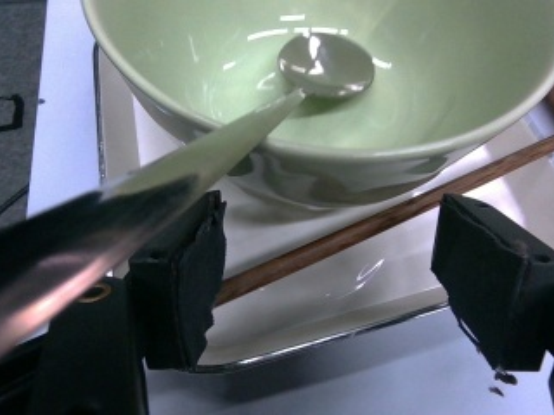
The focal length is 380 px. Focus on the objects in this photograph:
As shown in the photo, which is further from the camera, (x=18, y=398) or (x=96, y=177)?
(x=96, y=177)

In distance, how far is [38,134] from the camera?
150 mm

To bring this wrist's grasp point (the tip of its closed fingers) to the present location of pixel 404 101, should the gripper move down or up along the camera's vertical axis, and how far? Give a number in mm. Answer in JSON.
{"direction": "up", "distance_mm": 49}

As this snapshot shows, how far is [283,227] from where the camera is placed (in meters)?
0.131

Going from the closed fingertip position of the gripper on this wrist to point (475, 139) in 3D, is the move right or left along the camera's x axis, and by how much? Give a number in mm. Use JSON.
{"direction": "right", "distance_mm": 23}

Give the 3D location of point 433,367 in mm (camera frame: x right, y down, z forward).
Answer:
(49, 50, 114)

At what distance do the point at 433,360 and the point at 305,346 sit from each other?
4.5 cm

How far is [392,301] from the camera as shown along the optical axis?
0.389 ft

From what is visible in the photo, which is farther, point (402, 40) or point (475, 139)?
point (402, 40)

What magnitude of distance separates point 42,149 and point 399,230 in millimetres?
137

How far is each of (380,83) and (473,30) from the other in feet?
0.127

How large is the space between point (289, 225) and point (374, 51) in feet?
0.270

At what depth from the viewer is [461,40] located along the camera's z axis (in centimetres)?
12.3

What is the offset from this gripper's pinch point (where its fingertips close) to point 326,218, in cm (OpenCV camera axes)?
(0.2, -0.4, 2.0)

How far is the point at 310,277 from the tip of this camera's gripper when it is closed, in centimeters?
1.9

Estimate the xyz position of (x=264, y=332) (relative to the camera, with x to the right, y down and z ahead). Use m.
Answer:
(-0.004, 0.039, 0.116)

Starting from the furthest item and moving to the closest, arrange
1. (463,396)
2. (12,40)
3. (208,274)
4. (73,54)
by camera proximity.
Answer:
1. (12,40)
2. (73,54)
3. (463,396)
4. (208,274)

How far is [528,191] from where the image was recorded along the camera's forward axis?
0.134 m

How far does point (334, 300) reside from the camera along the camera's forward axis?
0.396 feet

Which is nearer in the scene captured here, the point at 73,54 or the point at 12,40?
the point at 73,54

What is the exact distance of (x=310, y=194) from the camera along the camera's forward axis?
0.293 ft

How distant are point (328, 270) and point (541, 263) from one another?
7.1 cm

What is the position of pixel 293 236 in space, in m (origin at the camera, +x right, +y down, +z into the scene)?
(0.006, 0.010, 0.130)

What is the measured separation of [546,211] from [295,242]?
0.090 metres

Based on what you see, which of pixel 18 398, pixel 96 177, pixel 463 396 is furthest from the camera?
pixel 96 177

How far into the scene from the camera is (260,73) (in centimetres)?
14.6

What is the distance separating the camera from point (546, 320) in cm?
6.3
